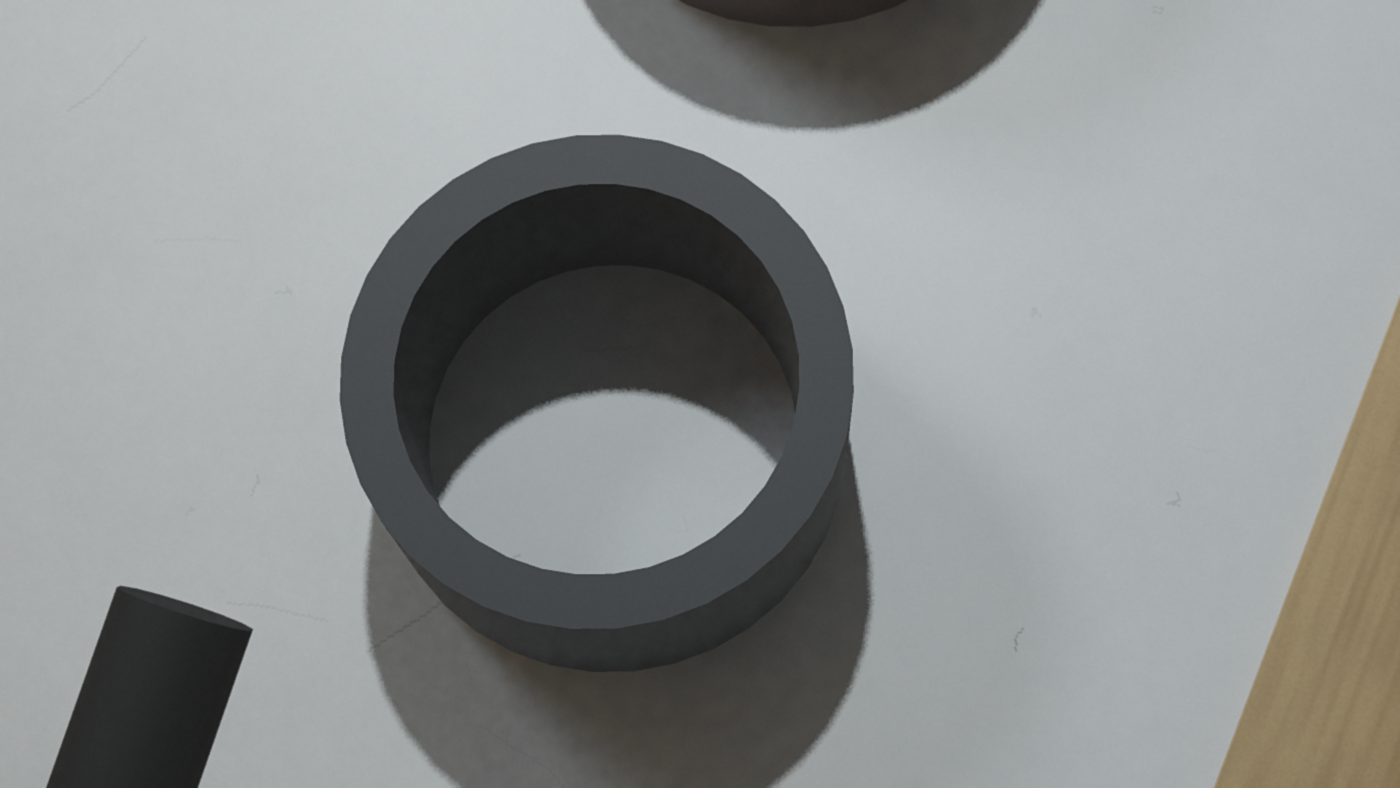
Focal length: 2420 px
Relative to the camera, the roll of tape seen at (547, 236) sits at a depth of 484 mm.
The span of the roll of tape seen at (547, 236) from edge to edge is 96 mm.
